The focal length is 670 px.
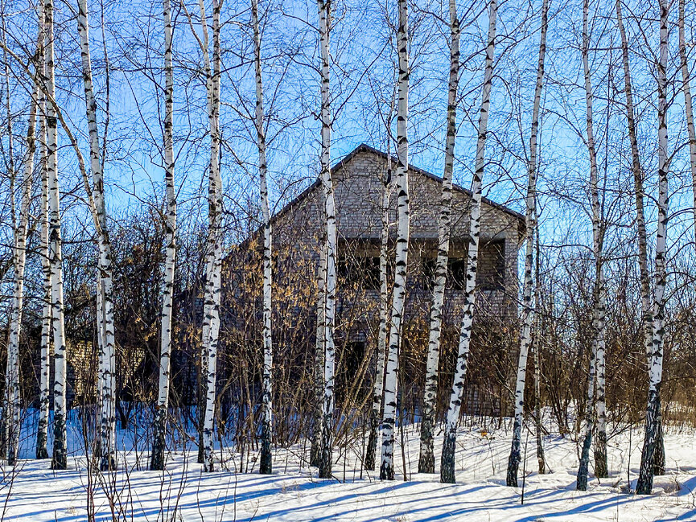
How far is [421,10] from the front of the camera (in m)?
8.98

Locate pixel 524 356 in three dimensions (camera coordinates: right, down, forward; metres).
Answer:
(2.51, 1.37, 9.54)

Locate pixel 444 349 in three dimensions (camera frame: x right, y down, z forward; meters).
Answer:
(2.56, 2.35, 17.71)

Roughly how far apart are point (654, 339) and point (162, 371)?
20.8 ft

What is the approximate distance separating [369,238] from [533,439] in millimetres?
6503

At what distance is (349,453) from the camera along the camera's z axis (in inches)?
488

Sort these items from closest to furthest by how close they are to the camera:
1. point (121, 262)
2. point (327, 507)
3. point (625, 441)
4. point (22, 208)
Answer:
point (327, 507), point (22, 208), point (625, 441), point (121, 262)

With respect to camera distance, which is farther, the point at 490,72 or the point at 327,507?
the point at 490,72

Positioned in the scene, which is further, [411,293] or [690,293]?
[690,293]

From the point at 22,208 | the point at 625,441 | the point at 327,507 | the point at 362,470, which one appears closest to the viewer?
the point at 327,507

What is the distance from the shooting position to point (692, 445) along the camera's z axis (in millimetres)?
14259

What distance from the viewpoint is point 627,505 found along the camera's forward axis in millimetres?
7469

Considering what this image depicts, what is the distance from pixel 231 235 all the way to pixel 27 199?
17.8ft

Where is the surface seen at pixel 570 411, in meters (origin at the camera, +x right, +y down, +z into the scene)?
(5.94, 4.01, 17.86)

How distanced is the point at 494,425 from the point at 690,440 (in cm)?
452

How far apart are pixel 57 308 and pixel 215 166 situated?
3.15 m

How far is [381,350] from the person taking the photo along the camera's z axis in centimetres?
1038

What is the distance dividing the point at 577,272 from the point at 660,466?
3.59 m

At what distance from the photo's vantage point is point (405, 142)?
27.0ft

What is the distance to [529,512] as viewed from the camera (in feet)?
21.8

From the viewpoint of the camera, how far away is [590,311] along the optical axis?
10.7 meters

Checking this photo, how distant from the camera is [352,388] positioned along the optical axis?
10481 millimetres
